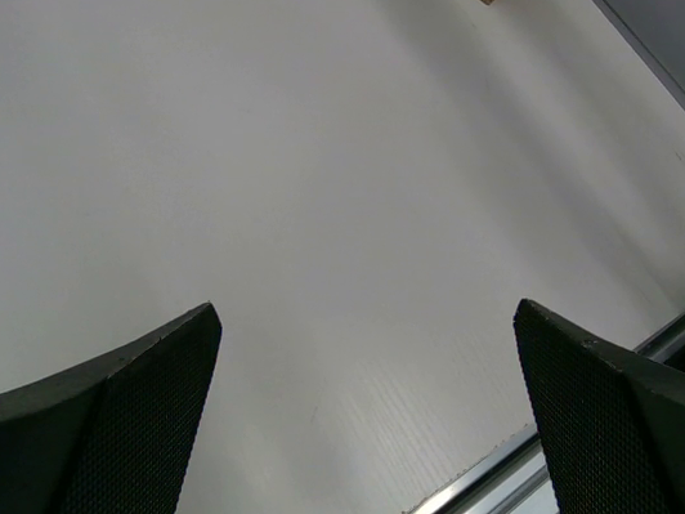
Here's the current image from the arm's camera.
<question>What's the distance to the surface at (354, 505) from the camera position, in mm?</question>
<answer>327</answer>
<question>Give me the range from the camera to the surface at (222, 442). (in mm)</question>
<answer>325</answer>
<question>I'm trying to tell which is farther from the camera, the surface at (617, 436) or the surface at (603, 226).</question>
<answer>surface at (603, 226)</answer>
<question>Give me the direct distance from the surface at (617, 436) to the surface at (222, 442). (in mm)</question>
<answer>285</answer>
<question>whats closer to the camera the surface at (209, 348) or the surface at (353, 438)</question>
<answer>surface at (209, 348)</answer>
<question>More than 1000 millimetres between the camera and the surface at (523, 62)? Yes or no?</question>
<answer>no</answer>
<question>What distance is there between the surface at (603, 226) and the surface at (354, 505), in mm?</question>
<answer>346</answer>
